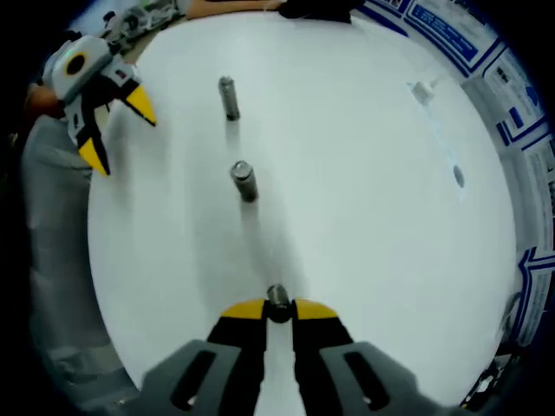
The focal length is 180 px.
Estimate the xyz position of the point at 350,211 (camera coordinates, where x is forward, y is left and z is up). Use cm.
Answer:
(17.0, -6.9, 0.2)

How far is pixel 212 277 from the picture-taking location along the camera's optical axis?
0.490ft

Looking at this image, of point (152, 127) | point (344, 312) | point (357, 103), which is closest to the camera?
point (344, 312)

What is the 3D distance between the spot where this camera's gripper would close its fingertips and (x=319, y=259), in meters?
0.050

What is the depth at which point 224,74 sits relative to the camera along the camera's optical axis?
0.644ft

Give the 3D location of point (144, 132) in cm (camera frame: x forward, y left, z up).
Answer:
(17.2, 17.9, 10.8)

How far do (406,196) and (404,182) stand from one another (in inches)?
0.70

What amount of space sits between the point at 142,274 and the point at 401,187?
1.000 feet

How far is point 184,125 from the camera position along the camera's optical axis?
176mm

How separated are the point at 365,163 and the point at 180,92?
26.3cm

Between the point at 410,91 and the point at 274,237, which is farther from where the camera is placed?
the point at 410,91

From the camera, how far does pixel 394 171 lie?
0.184m

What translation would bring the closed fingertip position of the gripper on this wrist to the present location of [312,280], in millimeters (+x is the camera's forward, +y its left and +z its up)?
(30, -25, 2)

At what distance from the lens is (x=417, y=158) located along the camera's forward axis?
0.192m

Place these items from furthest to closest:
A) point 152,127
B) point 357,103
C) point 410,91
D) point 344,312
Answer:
point 410,91 → point 357,103 → point 152,127 → point 344,312

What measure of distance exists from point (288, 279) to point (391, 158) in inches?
7.25

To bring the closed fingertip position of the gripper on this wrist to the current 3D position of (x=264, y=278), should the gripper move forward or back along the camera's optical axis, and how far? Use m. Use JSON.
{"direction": "forward", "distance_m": 0.027}

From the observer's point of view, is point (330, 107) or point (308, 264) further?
point (330, 107)

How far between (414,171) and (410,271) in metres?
0.128

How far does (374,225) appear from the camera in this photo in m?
0.169

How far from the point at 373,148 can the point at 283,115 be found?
0.112m

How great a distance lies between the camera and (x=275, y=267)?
15.5cm

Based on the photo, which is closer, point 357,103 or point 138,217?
point 138,217

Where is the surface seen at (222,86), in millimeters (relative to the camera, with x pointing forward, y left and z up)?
(130, 53, 116)

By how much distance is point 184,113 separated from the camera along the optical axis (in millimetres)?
179

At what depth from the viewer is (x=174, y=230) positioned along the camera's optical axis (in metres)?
0.154

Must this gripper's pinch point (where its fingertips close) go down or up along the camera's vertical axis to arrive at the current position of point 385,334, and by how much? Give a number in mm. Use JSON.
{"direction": "down", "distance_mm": 75}
